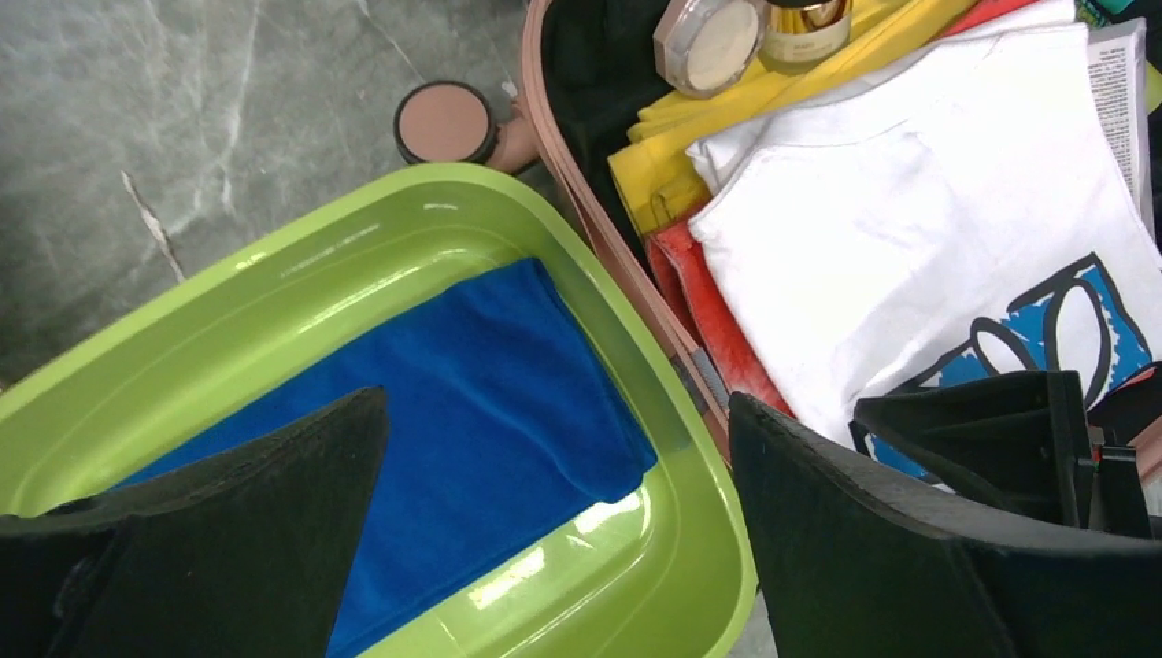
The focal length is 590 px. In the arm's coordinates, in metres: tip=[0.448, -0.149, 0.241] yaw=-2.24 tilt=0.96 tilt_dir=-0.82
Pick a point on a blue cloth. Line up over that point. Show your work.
Blue cloth: at (518, 444)
Spot straight below the gripper: (503, 381)
Error right in the image ≈ 0.009 m
Error up in the image ≈ -0.035 m
Image right, in the arm's axes = (cos(yaw), sin(yaw)) = (cos(-2.24), sin(-2.24)) = (-0.620, -0.784)
Image up, in the arm's axes = (-sin(yaw), cos(yaw)) = (0.784, -0.620)
Move = error right × image right + error up × image up = 0.009 × (-0.620, -0.784) + (-0.035) × (0.784, -0.620) = (-0.033, 0.015) m
New position = tip + move = (0.448, -0.149) + (-0.033, 0.015) = (0.415, -0.134) m
Length of the move = √((-0.033)² + 0.015²) = 0.036 m
Lined up already (within 0.02 m)? 0.036 ≥ 0.02, so no
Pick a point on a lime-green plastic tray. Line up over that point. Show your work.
Lime-green plastic tray: at (631, 586)
Spot straight below the gripper: (503, 381)
Error right in the image ≈ 0.076 m
Error up in the image ≈ -0.119 m
Image right, in the arm's axes = (cos(yaw), sin(yaw)) = (cos(-2.24), sin(-2.24)) = (-0.620, -0.784)
Image up, in the arm's axes = (-sin(yaw), cos(yaw)) = (0.784, -0.620)
Move = error right × image right + error up × image up = 0.076 × (-0.620, -0.784) + (-0.119) × (0.784, -0.620) = (-0.140, 0.014) m
New position = tip + move = (0.448, -0.149) + (-0.140, 0.014) = (0.308, -0.135) m
Length of the move = √((-0.140)² + 0.014²) = 0.141 m
Lined up already (within 0.02 m)? 0.141 ≥ 0.02, so no
